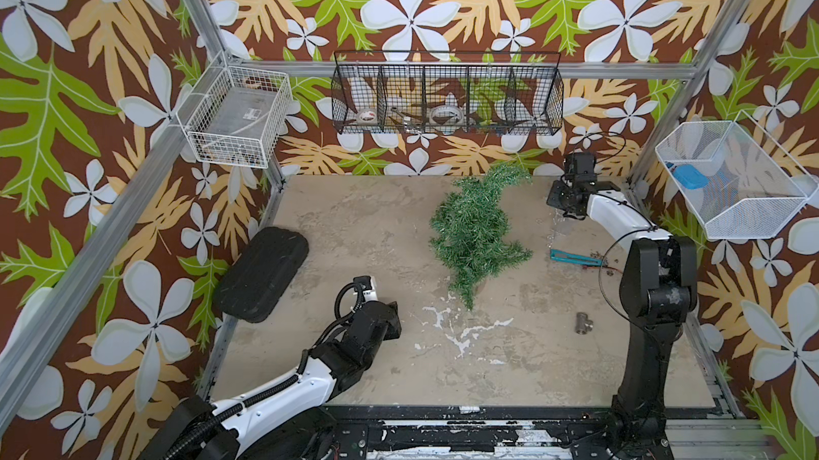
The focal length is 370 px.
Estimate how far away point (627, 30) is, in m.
0.897
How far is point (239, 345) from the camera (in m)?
0.891
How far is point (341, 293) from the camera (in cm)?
72.1
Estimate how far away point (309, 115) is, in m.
1.084
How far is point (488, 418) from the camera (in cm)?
80.8
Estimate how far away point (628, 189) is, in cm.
124.4
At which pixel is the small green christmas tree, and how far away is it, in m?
(471, 225), 0.701 m
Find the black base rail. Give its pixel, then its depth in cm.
(594, 434), 76.4 cm
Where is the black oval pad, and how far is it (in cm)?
(249, 288), 90.9 cm
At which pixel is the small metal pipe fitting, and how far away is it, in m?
(583, 324), 0.901 m
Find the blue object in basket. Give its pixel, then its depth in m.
(688, 175), 0.877 m
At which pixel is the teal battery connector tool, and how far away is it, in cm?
(565, 258), 101.9 cm
